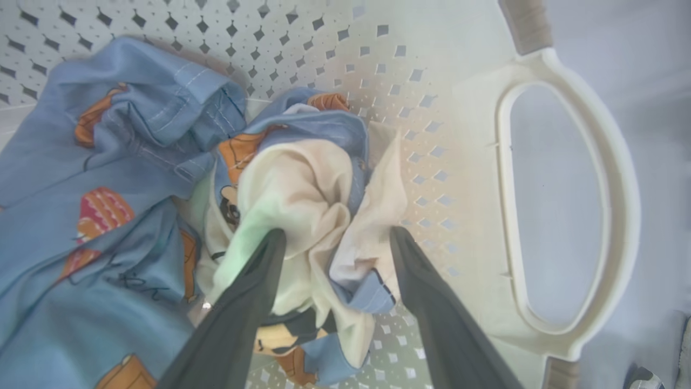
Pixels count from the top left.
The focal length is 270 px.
[request] what depth is the basket handle at (621, 189) at
Tell me briefly.
[reply] Roughly 8 centimeters from the viewpoint.
[request] Please report the distance between the lens and the cream garment at (303, 178). Tell me briefly.
[reply] Its depth is about 9 centimeters.
[request] Tell me if the blue garment at (107, 161) is nearer to the camera than 7 centimeters. True or false?
[reply] False.
[request] Checking: how far is the spot at (282, 34) from my camera right now? Tell me briefly.
[reply] Approximately 13 centimeters.
[request] Say whether the spot at (66, 186) sits closer to the lens than the spot at (222, 36) does. True or false?
[reply] True.
